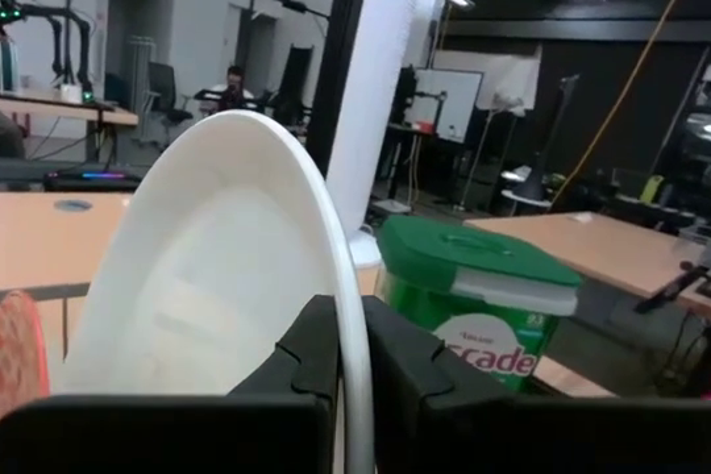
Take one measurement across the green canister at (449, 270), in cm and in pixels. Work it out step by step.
Physical size ≈ 17.1 cm
Endpoints: (382, 226), (549, 335)
Apparent size = √((549 − 382)² + (335 − 226)²) = 199 px
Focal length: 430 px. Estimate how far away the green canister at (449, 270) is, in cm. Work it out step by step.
Distance = focal length × physical size ÷ apparent size = 430 × 17.1 ÷ 199 = 36.9 cm
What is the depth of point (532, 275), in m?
0.347
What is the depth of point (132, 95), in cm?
469.7
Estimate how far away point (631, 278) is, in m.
1.524
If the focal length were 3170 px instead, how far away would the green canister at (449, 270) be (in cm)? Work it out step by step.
Distance = focal length × physical size ÷ apparent size = 3170 × 17.1 ÷ 199 = 272.4 cm
